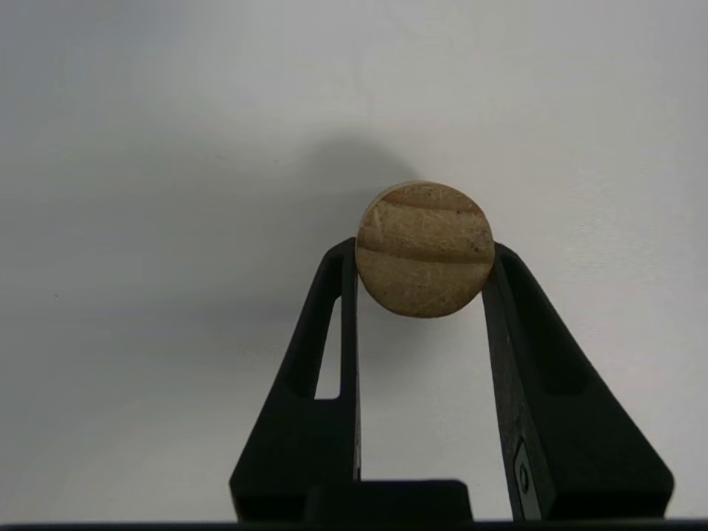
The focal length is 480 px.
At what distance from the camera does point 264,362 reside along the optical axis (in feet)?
0.506

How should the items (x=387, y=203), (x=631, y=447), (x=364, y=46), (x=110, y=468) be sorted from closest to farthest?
(x=631, y=447) → (x=387, y=203) → (x=364, y=46) → (x=110, y=468)

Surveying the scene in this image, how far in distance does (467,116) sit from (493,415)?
0.315ft

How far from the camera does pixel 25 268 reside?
15.1cm

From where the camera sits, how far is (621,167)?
14.1 centimetres

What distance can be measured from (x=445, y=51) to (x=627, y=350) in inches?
4.34

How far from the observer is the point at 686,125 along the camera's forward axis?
0.453 feet

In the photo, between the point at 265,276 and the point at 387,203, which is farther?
the point at 265,276

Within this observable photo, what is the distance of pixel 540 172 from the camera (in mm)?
142

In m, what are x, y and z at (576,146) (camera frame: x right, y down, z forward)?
(0.067, -0.036, 0.140)

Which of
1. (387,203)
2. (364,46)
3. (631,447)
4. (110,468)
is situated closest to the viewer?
(631,447)

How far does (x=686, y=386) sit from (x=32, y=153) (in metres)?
0.219

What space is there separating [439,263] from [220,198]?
7.3 cm

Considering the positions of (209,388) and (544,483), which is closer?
(544,483)

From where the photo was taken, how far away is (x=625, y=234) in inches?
5.67

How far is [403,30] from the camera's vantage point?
13.6 centimetres

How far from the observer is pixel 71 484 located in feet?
0.536

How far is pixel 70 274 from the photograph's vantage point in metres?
0.151

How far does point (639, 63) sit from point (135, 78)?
0.486ft

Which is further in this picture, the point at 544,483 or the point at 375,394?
the point at 375,394

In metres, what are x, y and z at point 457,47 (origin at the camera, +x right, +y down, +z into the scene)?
(0.030, -0.063, 0.137)

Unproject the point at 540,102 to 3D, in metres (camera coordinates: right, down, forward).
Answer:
(0.056, -0.049, 0.138)

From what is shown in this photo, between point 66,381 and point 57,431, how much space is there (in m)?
0.018
